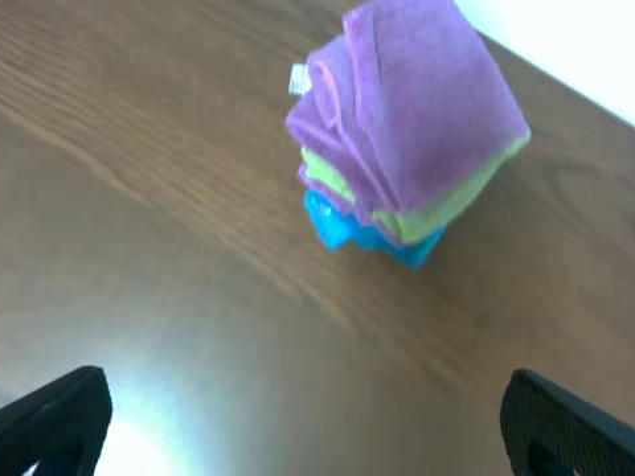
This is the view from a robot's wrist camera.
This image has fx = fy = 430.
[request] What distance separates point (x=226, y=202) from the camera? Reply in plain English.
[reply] Point (x=226, y=202) lies at roughly 39.5 cm from the camera.
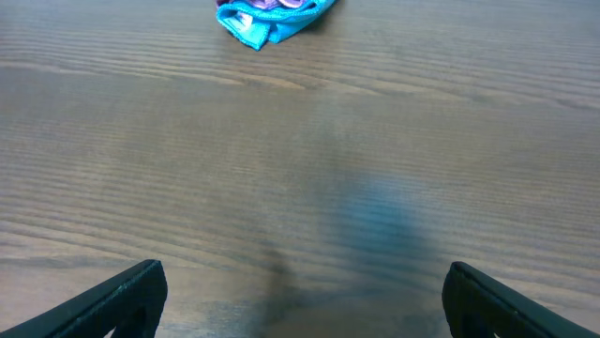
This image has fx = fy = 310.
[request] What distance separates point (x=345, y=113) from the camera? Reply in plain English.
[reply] Point (x=345, y=113) lies at roughly 27.8 cm from the camera.
